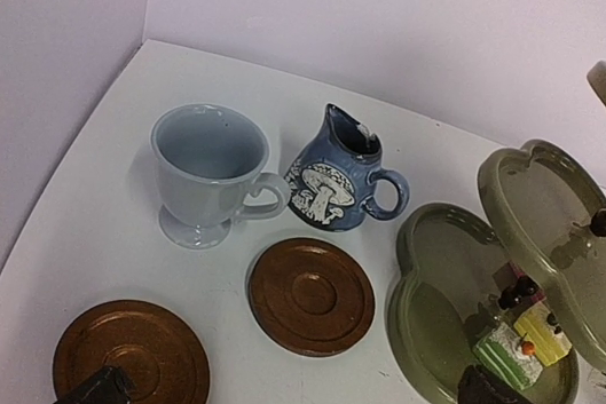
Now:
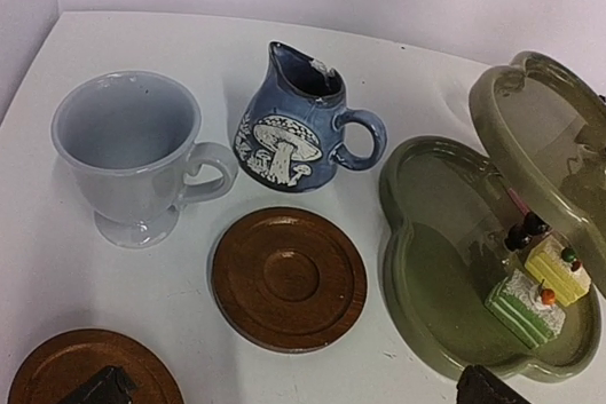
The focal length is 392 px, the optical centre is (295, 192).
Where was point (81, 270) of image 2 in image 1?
[141, 256]
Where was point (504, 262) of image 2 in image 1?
[496, 318]
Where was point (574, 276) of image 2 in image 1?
[556, 338]
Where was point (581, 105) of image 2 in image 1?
[580, 190]
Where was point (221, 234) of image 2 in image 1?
[262, 250]
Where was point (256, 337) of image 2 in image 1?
[277, 335]
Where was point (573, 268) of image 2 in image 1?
[556, 331]
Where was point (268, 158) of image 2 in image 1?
[310, 198]
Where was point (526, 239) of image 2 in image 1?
[516, 300]
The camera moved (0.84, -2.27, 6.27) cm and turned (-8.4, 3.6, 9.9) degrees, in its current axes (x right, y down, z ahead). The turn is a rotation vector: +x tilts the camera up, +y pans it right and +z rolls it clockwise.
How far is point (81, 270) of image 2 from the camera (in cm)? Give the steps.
Same point in image 1: (141, 256)
Lens distortion: too large to triangulate
Estimated depth ≈ 23.8 cm
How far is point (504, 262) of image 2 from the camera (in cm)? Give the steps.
Same point in image 1: (496, 318)
Lens distortion: too large to triangulate
Estimated depth ≈ 32.4 cm
